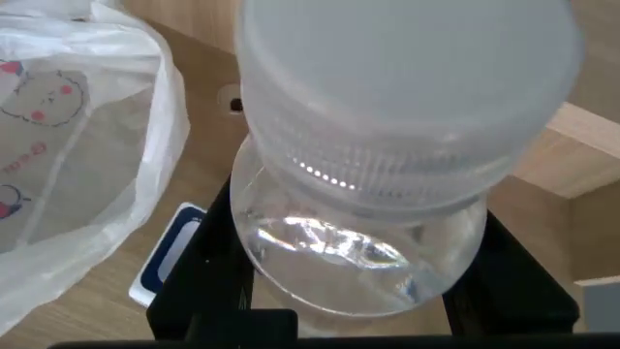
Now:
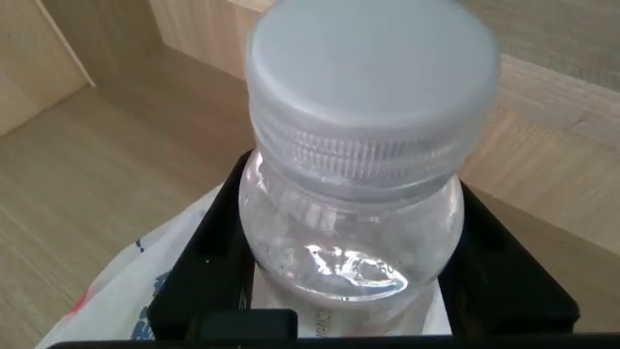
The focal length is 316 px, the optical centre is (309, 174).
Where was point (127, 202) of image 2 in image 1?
out of view
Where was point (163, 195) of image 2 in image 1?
out of view
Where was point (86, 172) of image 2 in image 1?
out of view
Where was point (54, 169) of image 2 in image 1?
out of view
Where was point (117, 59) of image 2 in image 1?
out of view
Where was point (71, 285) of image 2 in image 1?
out of view
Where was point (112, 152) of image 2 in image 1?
out of view
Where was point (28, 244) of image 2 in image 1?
out of view
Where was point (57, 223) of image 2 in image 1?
out of view
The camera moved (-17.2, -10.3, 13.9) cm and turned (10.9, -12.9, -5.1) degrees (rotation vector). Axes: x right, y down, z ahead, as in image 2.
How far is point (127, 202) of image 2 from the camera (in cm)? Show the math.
Match in image 1: out of view, so can't triangulate
Estimated depth: about 37.5 cm
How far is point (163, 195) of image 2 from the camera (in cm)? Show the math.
Match in image 1: out of view, so can't triangulate
Estimated depth: about 38.3 cm
